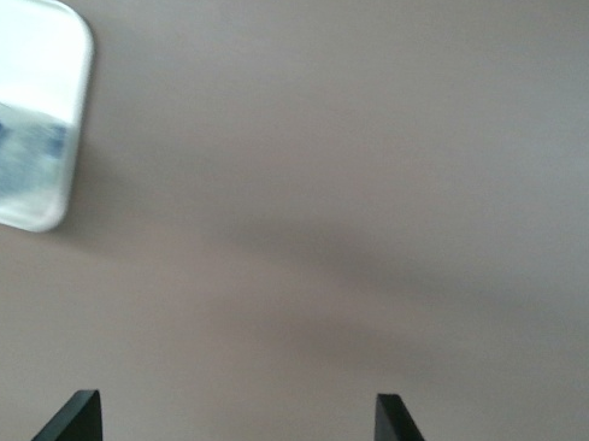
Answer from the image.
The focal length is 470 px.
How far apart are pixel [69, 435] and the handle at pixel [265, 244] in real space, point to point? I don't see a handle.
Depth to the tape, please. I don't see any tape in this image.
what depth is pixel [531, 257] at The camera is 49.2 cm from pixel [531, 257].
